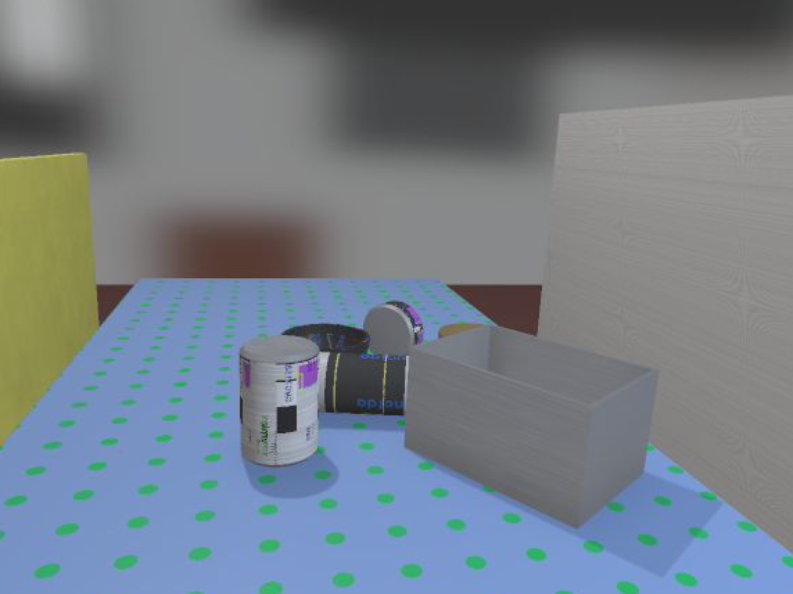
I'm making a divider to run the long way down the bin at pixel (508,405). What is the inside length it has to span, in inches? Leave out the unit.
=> 7.5
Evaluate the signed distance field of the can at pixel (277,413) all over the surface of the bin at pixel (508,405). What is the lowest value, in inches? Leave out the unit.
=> 3.4
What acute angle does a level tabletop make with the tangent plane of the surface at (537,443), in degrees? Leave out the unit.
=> 90
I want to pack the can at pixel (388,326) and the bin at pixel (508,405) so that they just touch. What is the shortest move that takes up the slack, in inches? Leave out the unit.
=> 6.5
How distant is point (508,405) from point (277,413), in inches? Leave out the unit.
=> 8.3
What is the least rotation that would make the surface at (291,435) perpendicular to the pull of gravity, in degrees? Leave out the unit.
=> 90
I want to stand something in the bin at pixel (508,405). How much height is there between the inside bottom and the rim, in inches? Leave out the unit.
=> 4.1
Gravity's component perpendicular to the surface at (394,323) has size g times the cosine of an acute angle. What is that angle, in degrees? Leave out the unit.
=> 90
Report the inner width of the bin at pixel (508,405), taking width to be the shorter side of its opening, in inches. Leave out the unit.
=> 5.0
